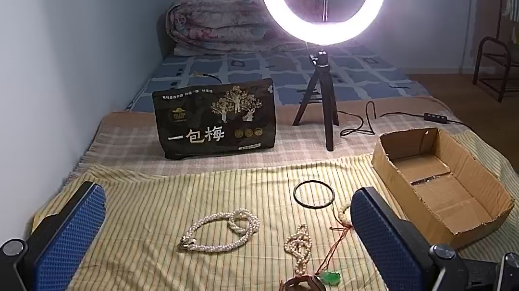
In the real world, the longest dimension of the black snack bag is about 0.235m.
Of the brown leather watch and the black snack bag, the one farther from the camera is the black snack bag.
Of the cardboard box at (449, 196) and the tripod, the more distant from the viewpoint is the tripod.
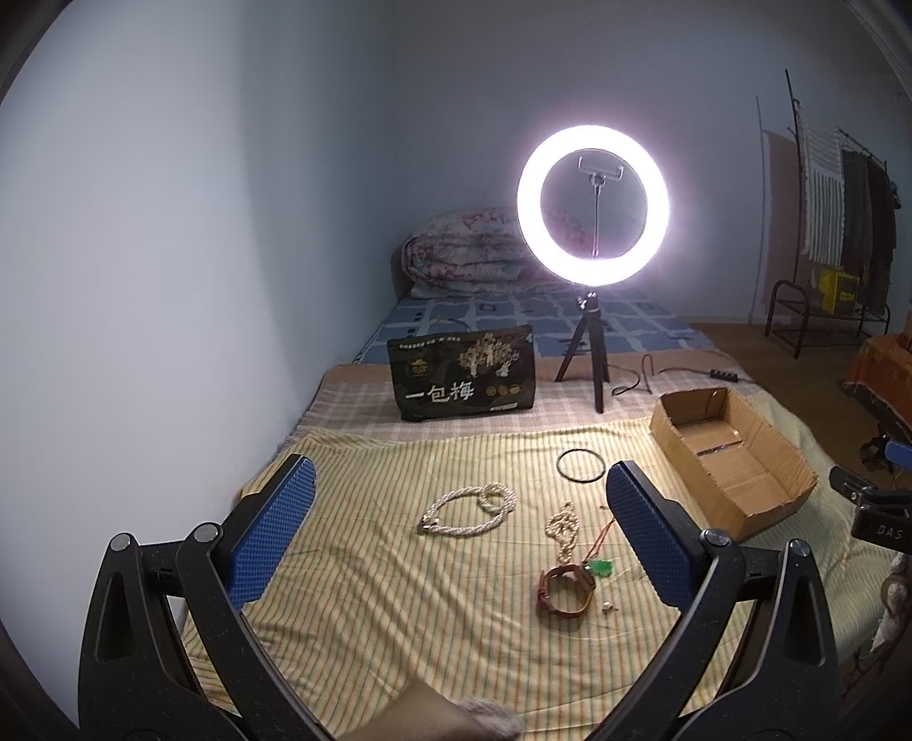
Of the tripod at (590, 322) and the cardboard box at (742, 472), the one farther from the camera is the tripod.
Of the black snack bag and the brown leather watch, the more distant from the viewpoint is the black snack bag.
